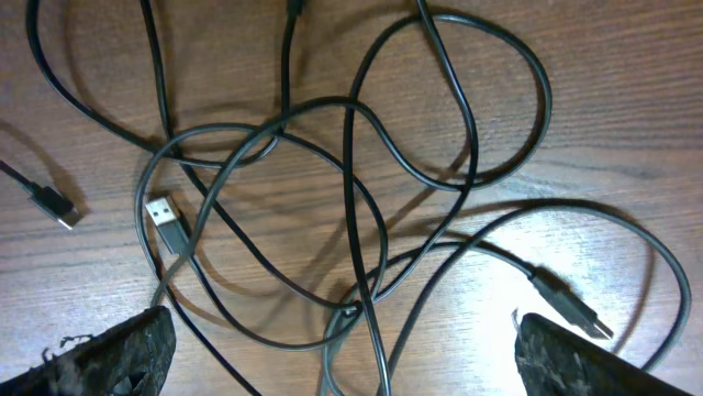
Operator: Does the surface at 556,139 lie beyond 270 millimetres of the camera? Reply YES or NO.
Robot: NO
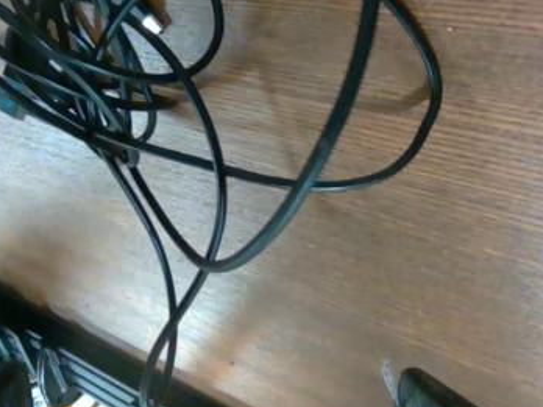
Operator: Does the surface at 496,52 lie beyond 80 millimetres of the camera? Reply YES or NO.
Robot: YES
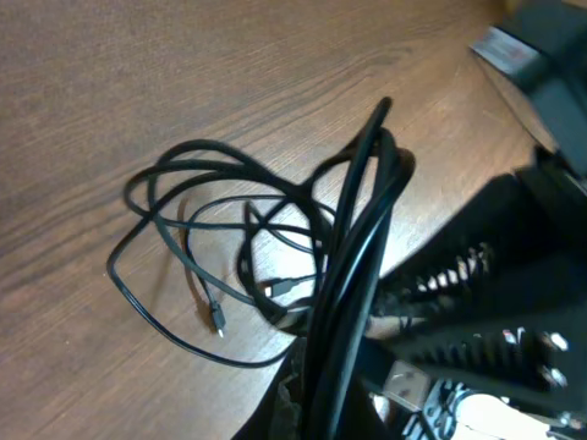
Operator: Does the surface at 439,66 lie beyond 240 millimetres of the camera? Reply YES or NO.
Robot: YES
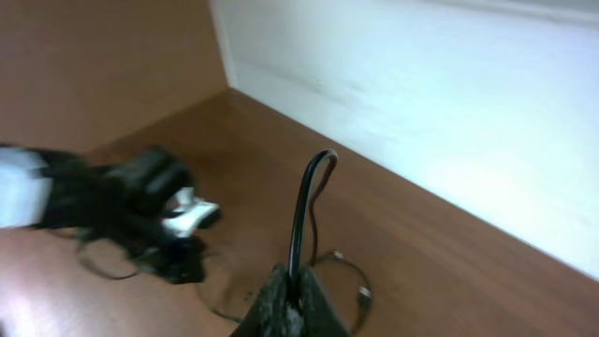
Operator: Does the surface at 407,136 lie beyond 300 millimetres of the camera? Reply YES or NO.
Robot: YES
